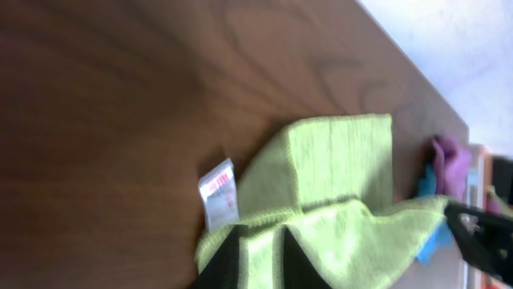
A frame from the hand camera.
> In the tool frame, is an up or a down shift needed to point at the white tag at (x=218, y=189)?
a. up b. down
b. down
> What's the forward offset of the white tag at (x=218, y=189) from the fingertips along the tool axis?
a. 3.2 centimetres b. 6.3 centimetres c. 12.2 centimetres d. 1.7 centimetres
b. 6.3 centimetres
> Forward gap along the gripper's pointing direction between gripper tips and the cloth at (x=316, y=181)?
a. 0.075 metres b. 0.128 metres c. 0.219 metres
b. 0.128 metres
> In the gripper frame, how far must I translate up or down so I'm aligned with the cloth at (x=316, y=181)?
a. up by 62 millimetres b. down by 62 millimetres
b. down by 62 millimetres
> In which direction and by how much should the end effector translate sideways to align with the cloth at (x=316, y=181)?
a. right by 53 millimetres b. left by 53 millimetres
a. right by 53 millimetres
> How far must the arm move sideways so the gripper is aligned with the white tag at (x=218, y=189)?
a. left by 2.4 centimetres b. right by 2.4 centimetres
a. left by 2.4 centimetres
